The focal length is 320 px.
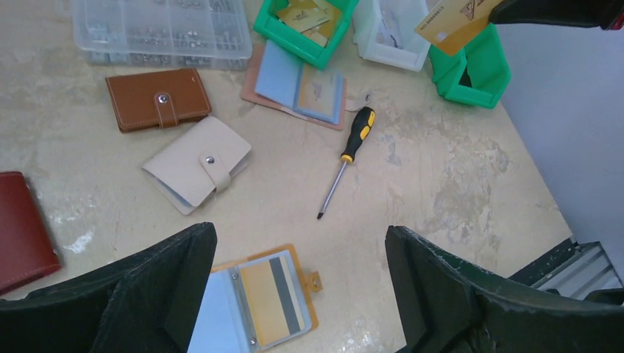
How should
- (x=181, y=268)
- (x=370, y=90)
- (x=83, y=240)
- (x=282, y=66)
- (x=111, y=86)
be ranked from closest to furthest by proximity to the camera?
(x=181, y=268) → (x=83, y=240) → (x=111, y=86) → (x=282, y=66) → (x=370, y=90)

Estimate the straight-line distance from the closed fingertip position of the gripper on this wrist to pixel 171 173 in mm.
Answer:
256

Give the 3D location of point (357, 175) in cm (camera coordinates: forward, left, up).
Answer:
(47.7, -6.2, 0.6)

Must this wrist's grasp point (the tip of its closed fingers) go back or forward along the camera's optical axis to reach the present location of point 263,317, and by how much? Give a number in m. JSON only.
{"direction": "forward", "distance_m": 0.198}

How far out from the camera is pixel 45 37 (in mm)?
372

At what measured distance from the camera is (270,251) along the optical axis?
0.389 metres

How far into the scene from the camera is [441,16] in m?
0.275

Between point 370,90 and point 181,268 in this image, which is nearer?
point 181,268

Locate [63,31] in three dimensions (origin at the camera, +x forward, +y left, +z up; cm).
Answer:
(38.3, 31.0, 18.1)

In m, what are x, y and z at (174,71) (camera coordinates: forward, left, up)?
(0.394, 0.178, 0.135)

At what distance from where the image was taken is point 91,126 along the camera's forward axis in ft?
1.175

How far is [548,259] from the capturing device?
22.81 inches

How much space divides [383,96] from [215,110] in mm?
288

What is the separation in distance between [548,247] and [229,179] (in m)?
0.596

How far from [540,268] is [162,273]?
2.167 ft

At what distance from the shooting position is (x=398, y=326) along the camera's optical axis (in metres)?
0.420

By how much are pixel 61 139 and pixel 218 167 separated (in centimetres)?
17.0

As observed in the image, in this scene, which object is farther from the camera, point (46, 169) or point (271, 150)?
point (271, 150)

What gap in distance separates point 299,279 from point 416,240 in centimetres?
29.2

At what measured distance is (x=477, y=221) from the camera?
0.540 meters

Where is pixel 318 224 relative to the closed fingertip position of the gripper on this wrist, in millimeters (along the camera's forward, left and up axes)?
(277, -10, -37)

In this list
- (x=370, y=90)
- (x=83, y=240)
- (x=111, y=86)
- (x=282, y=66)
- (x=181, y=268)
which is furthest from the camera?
(x=370, y=90)

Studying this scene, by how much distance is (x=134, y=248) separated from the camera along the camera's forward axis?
33.4 centimetres

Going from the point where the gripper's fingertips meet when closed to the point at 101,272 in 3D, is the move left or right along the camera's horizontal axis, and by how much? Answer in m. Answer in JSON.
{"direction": "left", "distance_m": 0.051}

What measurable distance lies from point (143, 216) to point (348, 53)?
0.420m

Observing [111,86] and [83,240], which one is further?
[111,86]

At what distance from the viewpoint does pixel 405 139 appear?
540 millimetres
